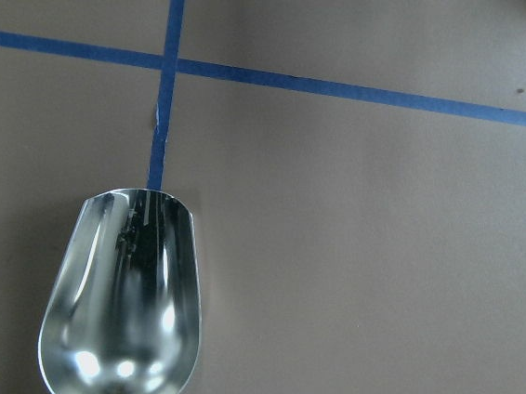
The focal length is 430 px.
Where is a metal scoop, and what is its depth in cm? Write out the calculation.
Location: (119, 338)
Opposite edges: (51, 293), (199, 340)
Apparent size = √((199 - 51)² + (340 - 293)²) = 155 px
Actual size ≈ 9.7 cm
Distance from the camera = focal length · actual size / apparent size = 430 · 9.7 / 155 = 26.9 cm
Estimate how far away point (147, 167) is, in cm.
30.2
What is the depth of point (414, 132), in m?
0.32
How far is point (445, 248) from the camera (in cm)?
32.2
